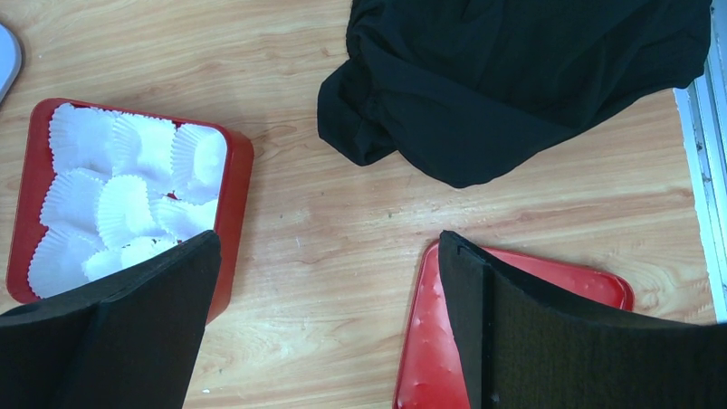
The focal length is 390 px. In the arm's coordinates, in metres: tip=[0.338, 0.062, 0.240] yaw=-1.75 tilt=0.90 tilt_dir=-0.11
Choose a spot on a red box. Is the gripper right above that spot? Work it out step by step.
Red box: at (36, 168)
Going straight down, the gripper lands at: (361, 218)
Error right in the picture ≈ -0.294 m
Error up in the picture ≈ 0.046 m
Picture right, in the arm's axes = (cos(yaw), sin(yaw)) = (cos(-1.75), sin(-1.75)) = (-0.178, -0.984)
Picture up, in the arm's axes = (-sin(yaw), cos(yaw)) = (0.984, -0.178)
Move = error right × picture right + error up × picture up = -0.294 × (-0.178, -0.984) + 0.046 × (0.984, -0.178) = (0.098, 0.281) m
Target = tip + move = (0.338, 0.062) + (0.098, 0.281) = (0.436, 0.343) m
Distance to move = √(0.098² + 0.281²) = 0.298 m
Lined up (within 0.02 m)? 0.298 ≥ 0.02, so no
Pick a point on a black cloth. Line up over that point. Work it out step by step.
Black cloth: at (501, 60)
Going straight down, the gripper lands at: (361, 218)
Error right in the picture ≈ 0.117 m
Error up in the picture ≈ 0.130 m
Picture right, in the arm's axes = (cos(yaw), sin(yaw)) = (cos(-1.75), sin(-1.75)) = (-0.178, -0.984)
Picture up, in the arm's axes = (-sin(yaw), cos(yaw)) = (0.984, -0.178)
Move = error right × picture right + error up × picture up = 0.117 × (-0.178, -0.984) + 0.130 × (0.984, -0.178) = (0.107, -0.138) m
Target = tip + move = (0.338, 0.062) + (0.107, -0.138) = (0.445, -0.076) m
Distance to move = √(0.107² + (-0.138)²) = 0.175 m
Lined up before the move (within 0.02 m)? 0.175 ≥ 0.02, so no
